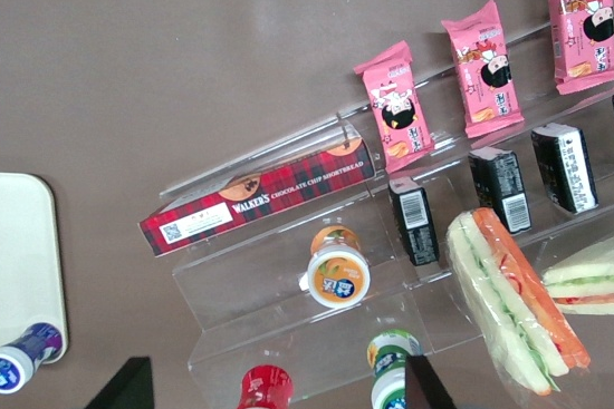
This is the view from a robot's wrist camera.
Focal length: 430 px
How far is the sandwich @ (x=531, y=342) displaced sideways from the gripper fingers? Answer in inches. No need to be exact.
Should be 7 in right.
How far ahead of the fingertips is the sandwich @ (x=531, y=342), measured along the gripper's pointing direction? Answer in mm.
148 mm from the fingertips.
